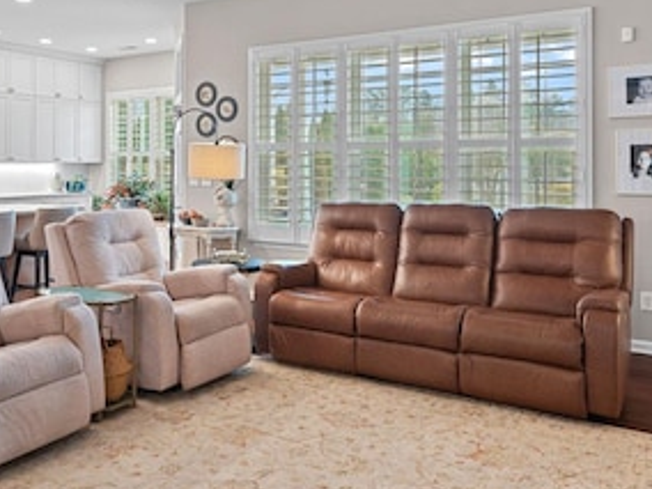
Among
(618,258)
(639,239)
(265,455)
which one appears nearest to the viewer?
(265,455)

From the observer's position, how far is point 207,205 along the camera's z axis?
6.96 meters

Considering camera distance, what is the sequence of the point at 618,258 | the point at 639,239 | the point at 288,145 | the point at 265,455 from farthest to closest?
the point at 288,145 → the point at 639,239 → the point at 618,258 → the point at 265,455

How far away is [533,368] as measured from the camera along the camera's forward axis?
3993mm

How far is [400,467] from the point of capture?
330cm

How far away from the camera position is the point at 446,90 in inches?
227

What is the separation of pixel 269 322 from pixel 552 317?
164cm

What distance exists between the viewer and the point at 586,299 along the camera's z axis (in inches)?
156

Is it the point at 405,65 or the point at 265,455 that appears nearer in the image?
the point at 265,455

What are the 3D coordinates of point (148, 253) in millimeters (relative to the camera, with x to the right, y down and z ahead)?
(-1137, 55, 4698)

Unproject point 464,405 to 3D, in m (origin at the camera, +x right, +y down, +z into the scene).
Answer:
(0.69, 0.81, 4.13)

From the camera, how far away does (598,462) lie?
345 cm

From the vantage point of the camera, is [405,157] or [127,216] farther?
[405,157]

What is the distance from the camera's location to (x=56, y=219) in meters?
6.31

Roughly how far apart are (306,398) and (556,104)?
2.77 meters

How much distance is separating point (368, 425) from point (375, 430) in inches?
2.7

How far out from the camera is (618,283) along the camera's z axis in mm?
4262

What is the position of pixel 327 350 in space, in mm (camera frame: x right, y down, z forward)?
(-13, 608, 4582)

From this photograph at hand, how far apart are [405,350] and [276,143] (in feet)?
9.11

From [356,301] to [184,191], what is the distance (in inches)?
124

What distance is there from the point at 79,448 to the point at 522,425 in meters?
2.08

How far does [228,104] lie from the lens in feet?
22.1

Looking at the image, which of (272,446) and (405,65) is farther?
(405,65)
